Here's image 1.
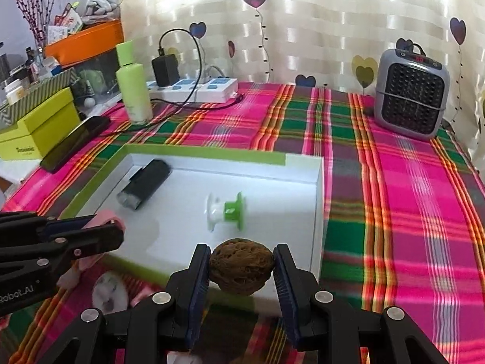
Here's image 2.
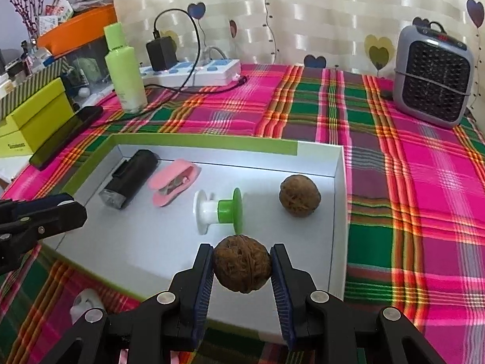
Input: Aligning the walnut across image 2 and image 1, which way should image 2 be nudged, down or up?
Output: down
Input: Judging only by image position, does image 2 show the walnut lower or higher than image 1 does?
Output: higher
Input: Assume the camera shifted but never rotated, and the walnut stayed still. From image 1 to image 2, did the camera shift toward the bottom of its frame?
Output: yes
